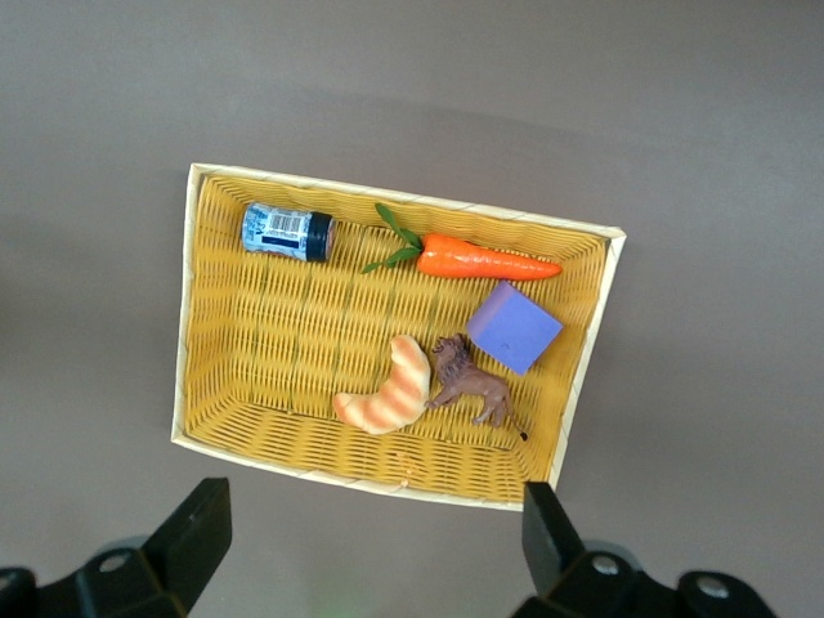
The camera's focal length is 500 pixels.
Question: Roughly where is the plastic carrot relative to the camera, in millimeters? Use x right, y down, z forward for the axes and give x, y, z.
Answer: (28, -52, 476)

